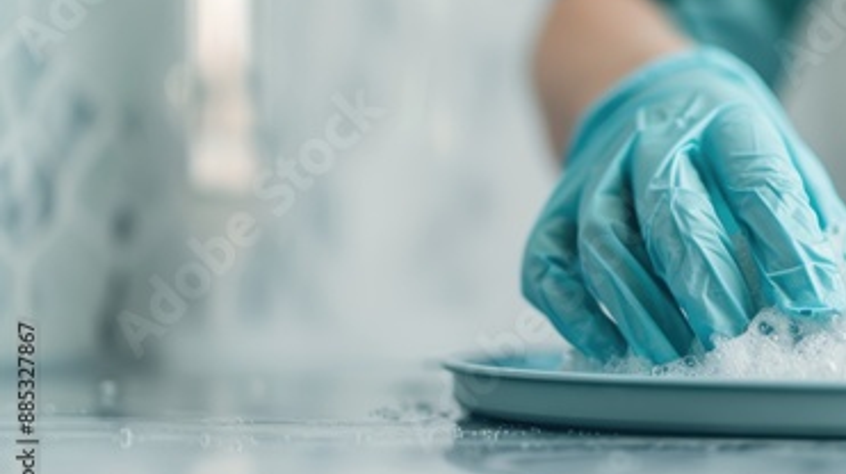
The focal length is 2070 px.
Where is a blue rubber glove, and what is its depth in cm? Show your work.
Pixel: (687, 217)
Opposite edges: (537, 304), (801, 144)
Size in the image = √((801 - 537)² + (304 - 144)²) = 309 px
True size ≈ 9.5 cm
Distance = focal length · true size / size in the image = 2070 · 9.5 / 309 = 63.6 cm
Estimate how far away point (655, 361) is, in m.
0.615
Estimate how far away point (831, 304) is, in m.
0.576
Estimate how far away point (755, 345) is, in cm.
58.3
